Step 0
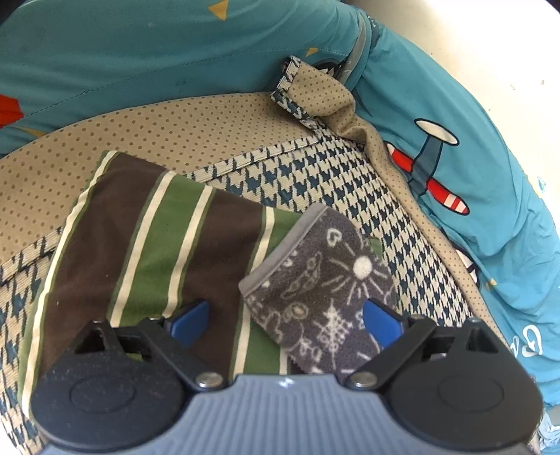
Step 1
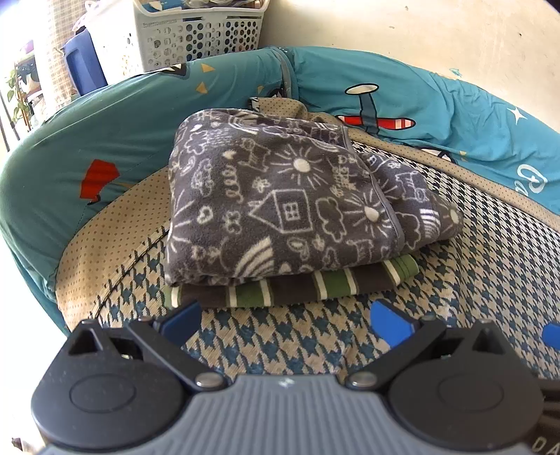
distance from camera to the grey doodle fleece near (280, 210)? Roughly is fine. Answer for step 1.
The camera's distance to the grey doodle fleece near (280, 210) comes out to 207 mm.
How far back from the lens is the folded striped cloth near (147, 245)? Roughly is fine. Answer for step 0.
Looking through the camera, the folded striped cloth near (147, 245) is about 135 mm away.
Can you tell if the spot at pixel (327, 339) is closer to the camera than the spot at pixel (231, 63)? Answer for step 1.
yes
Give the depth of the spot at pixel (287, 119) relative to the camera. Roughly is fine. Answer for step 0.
Looking through the camera, the spot at pixel (287, 119) is about 300 mm away.
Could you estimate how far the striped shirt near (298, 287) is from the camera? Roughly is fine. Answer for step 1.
From the lens, the striped shirt near (298, 287) is about 224 mm away.
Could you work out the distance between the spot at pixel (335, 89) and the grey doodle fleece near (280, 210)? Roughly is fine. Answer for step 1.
The vector from the spot at pixel (335, 89) to the grey doodle fleece near (280, 210) has a length of 414 mm.
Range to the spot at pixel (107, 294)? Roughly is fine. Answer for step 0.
The estimated depth of the spot at pixel (107, 294) from the camera is 113 mm.
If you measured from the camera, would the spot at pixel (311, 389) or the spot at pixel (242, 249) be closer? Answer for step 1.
Looking at the spot at pixel (311, 389) and the spot at pixel (242, 249), what sits nearer the lens is the spot at pixel (311, 389).
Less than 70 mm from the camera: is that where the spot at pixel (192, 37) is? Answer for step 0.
no
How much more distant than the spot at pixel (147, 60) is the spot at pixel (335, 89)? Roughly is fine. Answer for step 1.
The depth of the spot at pixel (335, 89) minus the depth of the spot at pixel (147, 60) comes out to 153 mm.
